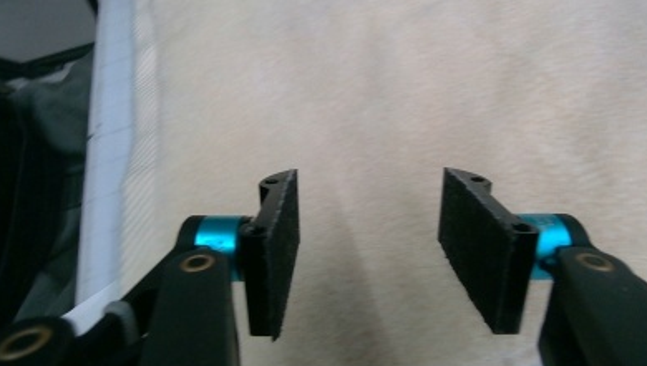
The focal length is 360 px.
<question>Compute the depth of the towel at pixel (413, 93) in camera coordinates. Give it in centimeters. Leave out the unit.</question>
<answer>16.8</answer>
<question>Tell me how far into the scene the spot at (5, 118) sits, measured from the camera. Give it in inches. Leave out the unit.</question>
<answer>11.4</answer>
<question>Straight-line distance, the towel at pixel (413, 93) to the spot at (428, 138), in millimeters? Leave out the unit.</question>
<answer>27</answer>
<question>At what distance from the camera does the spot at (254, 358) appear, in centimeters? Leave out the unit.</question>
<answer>12.0</answer>
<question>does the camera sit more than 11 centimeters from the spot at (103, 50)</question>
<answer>Yes</answer>
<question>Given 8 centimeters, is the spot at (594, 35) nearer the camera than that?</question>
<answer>No</answer>
